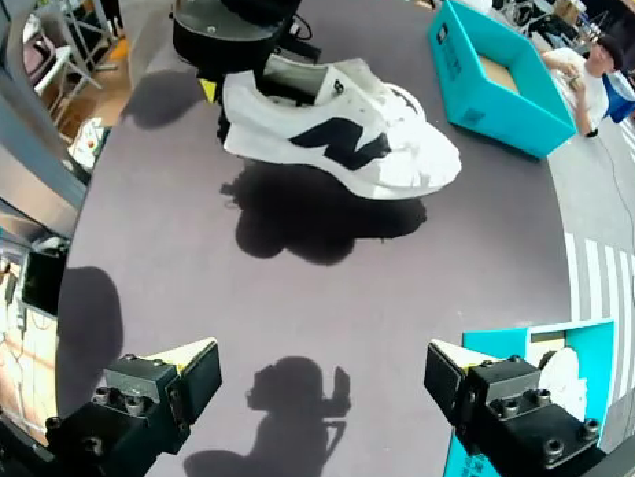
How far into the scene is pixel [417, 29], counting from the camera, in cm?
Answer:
Around 63.1 centimetres.
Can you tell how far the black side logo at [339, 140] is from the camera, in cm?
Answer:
Maybe 26.6 centimetres.
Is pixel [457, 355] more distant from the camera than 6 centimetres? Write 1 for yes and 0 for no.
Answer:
1
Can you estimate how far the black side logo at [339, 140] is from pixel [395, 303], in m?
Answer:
Somewhere around 0.245 metres.
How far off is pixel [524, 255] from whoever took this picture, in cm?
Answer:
45.7 centimetres, roughly.
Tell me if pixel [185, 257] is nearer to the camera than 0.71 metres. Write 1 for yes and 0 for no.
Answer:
1
